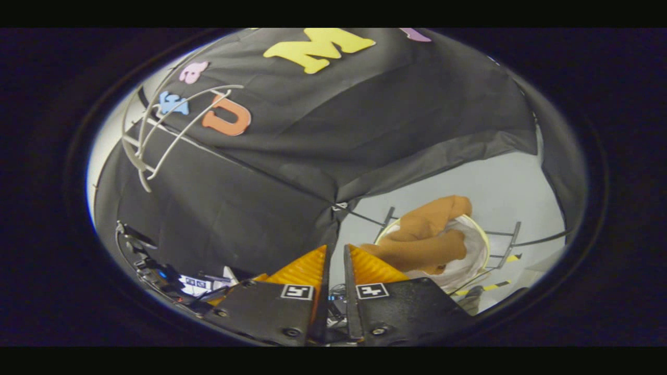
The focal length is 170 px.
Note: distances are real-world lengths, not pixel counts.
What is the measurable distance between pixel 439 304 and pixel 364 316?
0.123ft

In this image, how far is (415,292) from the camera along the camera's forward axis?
67mm

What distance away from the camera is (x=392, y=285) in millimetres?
75

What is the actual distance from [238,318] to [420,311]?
8.0 cm

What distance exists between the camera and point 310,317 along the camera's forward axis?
57mm

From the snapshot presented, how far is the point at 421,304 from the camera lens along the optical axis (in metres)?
0.057

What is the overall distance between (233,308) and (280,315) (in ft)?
0.076

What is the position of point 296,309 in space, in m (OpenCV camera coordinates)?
(-0.014, 0.053, 0.061)

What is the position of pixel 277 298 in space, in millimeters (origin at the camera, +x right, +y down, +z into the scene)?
(-24, 51, 67)

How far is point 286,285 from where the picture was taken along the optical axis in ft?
0.255

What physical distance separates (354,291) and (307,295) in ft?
0.077

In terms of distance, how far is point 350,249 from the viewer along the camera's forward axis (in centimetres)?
13.5

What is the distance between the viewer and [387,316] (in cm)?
5.4

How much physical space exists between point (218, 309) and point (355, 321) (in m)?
0.063

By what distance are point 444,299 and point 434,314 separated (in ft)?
0.041

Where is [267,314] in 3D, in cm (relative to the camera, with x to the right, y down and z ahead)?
(-2.7, 5.4, 5.5)

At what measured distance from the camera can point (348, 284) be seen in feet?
0.283

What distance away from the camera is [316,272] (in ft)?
0.336
